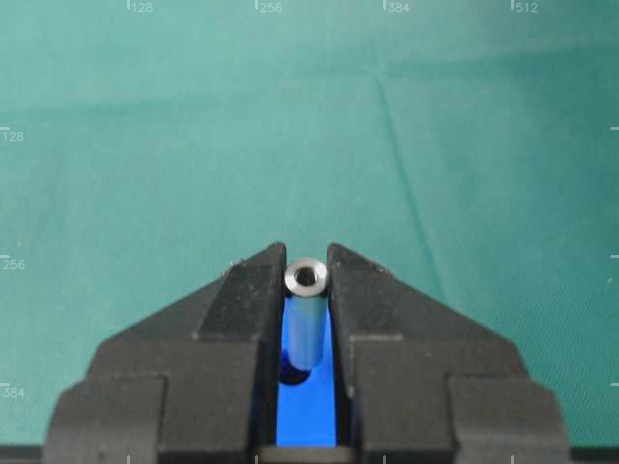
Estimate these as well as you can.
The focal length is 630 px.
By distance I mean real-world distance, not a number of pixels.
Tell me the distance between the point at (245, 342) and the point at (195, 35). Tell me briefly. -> Looks like 0.296 m.
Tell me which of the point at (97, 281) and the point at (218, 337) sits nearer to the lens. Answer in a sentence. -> The point at (218, 337) is nearer the lens.
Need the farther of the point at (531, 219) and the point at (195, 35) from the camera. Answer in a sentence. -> The point at (195, 35), it's more distant.
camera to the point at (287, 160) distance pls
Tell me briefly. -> Approximately 0.310 m.
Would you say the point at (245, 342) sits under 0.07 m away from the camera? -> Nope.
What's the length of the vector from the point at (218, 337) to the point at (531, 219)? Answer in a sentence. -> I get 0.233 m.
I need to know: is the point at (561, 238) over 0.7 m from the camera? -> Nope.
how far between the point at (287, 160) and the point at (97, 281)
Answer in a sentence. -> It comes to 0.106 m.
